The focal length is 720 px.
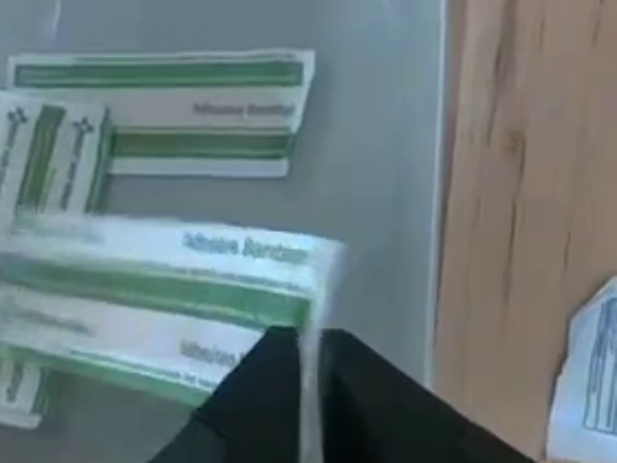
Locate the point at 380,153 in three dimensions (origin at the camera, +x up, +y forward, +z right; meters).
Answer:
(0.021, 0.191, 0.019)

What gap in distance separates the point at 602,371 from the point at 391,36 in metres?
0.103

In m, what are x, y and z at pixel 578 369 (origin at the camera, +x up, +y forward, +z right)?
(-0.035, 0.187, 0.068)

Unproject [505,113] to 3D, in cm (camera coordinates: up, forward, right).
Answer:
(3.1, 19.3, 5.2)

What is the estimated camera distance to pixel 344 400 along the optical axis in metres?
0.086

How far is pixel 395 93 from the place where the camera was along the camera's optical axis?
0.193 meters

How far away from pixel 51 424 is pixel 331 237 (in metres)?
0.089

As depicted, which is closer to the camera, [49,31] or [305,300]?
[305,300]

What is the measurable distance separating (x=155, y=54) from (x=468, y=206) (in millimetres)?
95

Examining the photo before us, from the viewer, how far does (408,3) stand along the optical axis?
19.5cm

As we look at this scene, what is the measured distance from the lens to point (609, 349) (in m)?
0.186

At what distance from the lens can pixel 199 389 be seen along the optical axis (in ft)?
0.597

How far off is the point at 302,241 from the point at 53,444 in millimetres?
85

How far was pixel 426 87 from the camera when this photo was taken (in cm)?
19.3

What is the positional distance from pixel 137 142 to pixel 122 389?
6.7cm

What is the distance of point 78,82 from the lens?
0.196 metres

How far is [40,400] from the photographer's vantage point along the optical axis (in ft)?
0.602

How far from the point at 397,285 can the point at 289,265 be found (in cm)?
2.9

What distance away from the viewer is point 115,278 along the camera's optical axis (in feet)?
0.606
